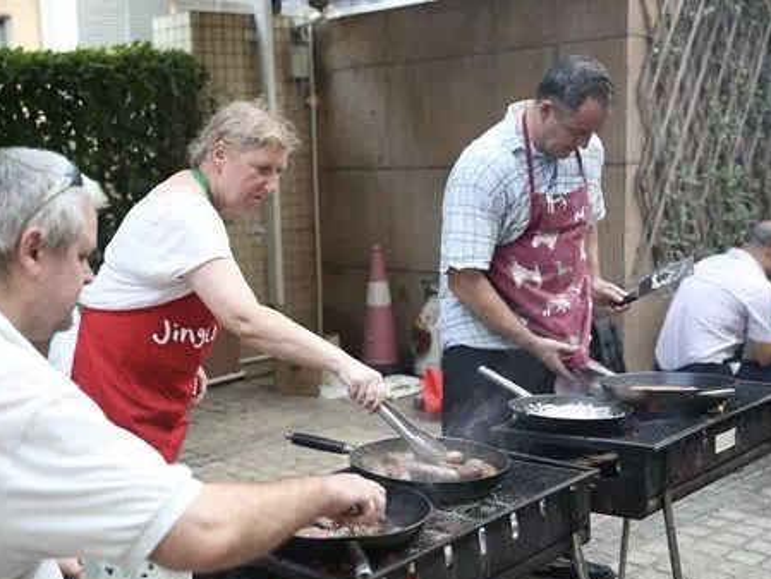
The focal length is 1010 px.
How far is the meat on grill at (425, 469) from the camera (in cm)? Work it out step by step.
Opposite edges: (372, 466), (496, 468)
Actual size ≈ 33.1 cm
Apparent size = sqrt((496 - 372)^2 + (468 - 466)^2) = 124 px
Depth = focal length * actual size / apparent size = 1010 * 33.1 / 124 = 269.6 cm
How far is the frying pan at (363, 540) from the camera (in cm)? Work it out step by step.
Opposite edges: (300, 561), (423, 494)
Actual size ≈ 30.1 cm
Apparent size = sqrt((423 - 300)^2 + (561 - 494)^2) = 140 px
Depth = focal length * actual size / apparent size = 1010 * 30.1 / 140 = 217.2 cm
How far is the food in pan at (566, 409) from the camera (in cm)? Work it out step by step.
Opposite edges: (526, 411), (611, 411)
Actual size ≈ 27.9 cm
Apparent size = 611 - 526 = 85 px
Depth = focal length * actual size / apparent size = 1010 * 27.9 / 85 = 331.5 cm
